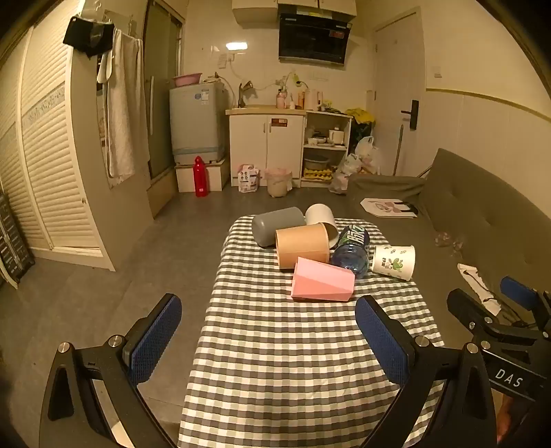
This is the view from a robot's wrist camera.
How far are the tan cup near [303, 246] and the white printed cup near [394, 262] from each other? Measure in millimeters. 181 mm.
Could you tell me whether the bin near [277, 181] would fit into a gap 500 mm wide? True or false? True.
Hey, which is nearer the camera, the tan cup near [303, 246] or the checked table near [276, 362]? The checked table.
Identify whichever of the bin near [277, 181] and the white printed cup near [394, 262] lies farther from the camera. The bin.
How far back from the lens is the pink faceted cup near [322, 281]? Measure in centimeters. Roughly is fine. 31 cm.
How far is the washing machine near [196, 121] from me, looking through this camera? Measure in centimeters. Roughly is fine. 165 cm.
